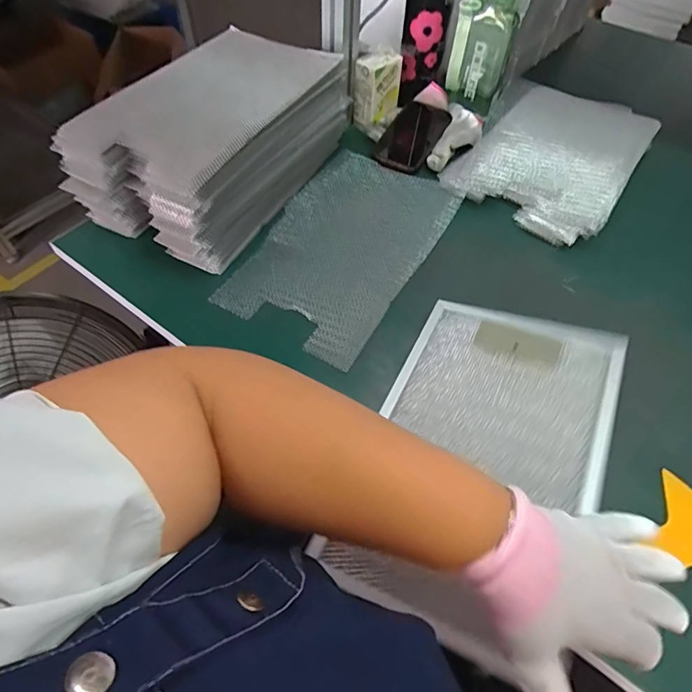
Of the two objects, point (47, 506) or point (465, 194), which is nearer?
point (47, 506)

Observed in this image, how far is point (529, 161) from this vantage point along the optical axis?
2.215 feet

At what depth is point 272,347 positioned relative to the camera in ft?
1.81

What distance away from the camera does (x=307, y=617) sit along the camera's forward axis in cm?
22.7

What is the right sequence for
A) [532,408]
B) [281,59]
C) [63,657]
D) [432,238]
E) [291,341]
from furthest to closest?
[281,59] > [432,238] > [291,341] > [532,408] > [63,657]

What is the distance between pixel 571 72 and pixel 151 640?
124.3cm

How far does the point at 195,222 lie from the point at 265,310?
12.7 cm

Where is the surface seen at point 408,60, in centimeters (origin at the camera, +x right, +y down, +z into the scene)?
(10.3, -47.0, 77.8)

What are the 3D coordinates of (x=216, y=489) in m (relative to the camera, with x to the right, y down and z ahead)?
(-0.073, 0.080, 0.265)

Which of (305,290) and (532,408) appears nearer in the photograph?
(532,408)

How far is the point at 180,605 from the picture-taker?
7.70 inches

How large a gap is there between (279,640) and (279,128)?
1.867 ft

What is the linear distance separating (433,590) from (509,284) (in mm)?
378

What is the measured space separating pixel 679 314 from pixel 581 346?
0.561 ft

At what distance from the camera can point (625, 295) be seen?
1.992ft

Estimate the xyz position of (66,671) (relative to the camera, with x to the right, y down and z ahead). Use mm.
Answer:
(-91, 106, 154)

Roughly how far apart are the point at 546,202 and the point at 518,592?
0.54 meters

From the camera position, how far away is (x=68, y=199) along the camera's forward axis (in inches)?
60.02

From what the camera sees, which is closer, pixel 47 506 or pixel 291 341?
pixel 47 506

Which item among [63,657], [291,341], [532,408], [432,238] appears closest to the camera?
[63,657]

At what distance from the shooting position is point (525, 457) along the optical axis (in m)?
0.45

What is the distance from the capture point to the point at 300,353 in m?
0.55

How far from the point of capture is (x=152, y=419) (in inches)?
9.93
